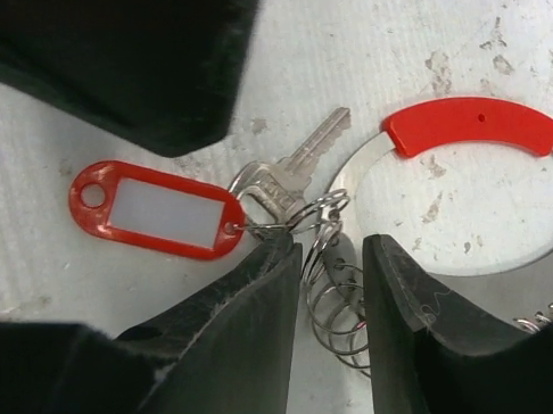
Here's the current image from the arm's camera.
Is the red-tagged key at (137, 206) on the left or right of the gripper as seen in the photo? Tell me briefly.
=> From the hand's current position, the red-tagged key at (137, 206) is to the left.
